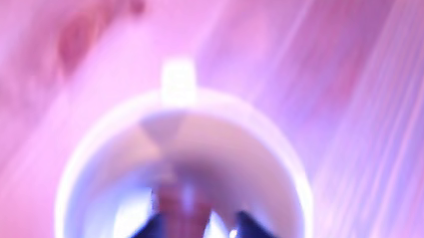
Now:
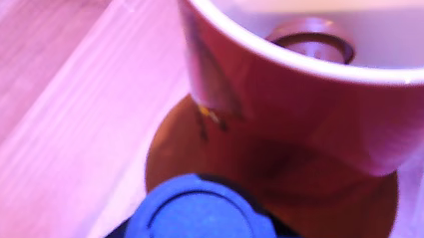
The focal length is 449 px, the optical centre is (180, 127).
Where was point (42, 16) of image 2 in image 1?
out of view
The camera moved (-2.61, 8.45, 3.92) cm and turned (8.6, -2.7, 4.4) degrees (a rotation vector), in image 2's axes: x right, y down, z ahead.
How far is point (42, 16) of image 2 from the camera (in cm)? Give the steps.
Match in image 1: out of view, so can't triangulate
Estimated depth: about 19.5 cm
